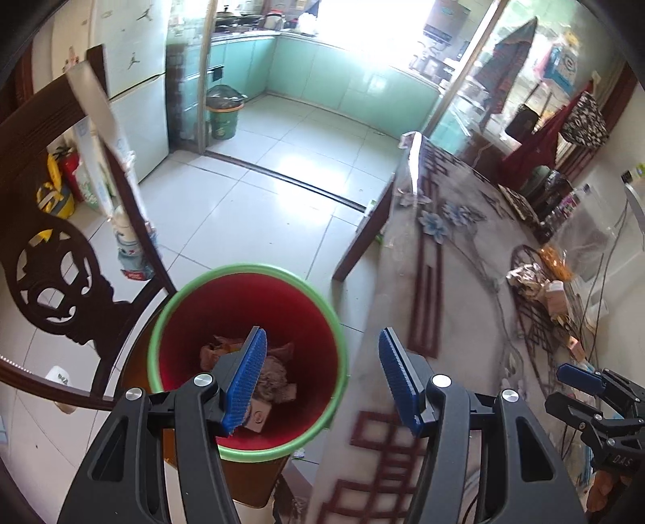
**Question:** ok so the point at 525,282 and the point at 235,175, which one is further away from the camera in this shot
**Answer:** point at 235,175

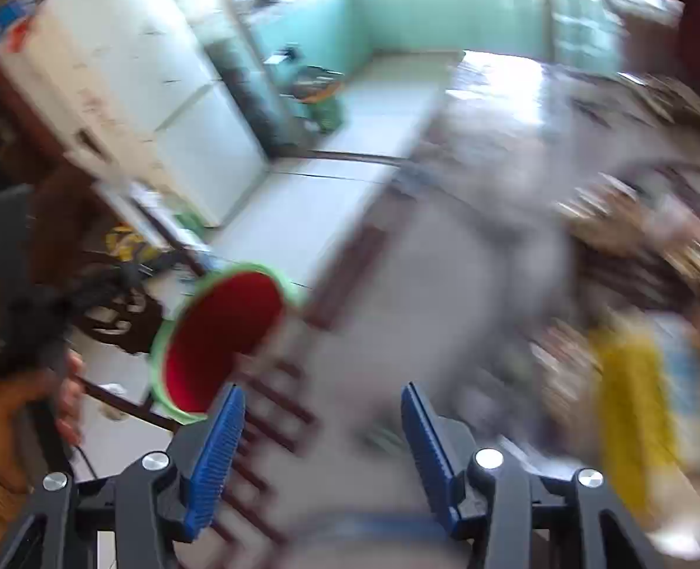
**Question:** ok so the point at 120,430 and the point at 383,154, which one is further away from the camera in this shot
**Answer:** point at 383,154

